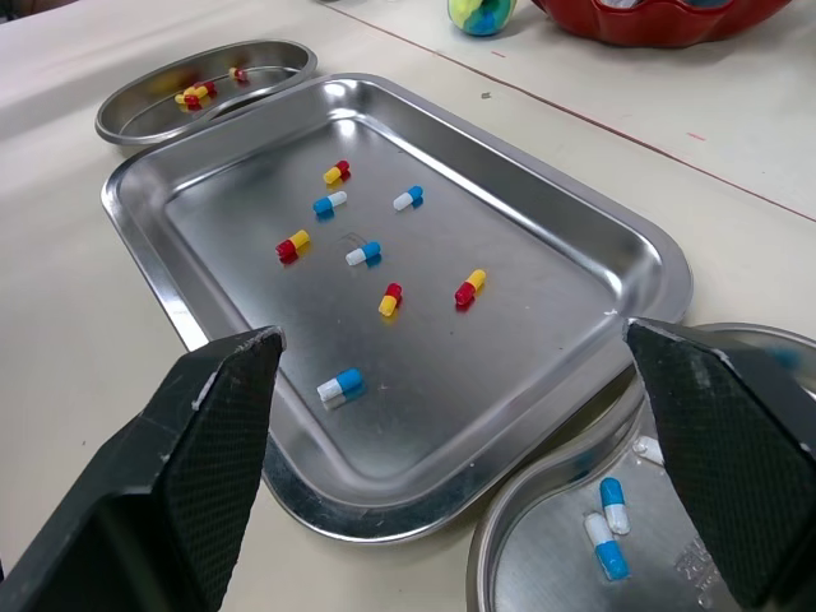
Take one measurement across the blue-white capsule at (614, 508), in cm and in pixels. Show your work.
Actual span ≈ 1.9 cm
Opposite edges: (608, 479), (620, 535)
Span in pixels = √((620 - 608)² + (535 - 479)²) = 57 px
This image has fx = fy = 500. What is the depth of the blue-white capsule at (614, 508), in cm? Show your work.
Distance from the camera = focal length × actual span / span in pixels = 500 × 1.9 / 57 = 16.7 cm
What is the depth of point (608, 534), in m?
0.166
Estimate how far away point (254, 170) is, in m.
0.346
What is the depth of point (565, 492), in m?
0.175
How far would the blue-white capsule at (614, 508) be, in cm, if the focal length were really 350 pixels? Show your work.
Distance from the camera = focal length × actual span / span in pixels = 350 × 1.9 / 57 = 11.7 cm
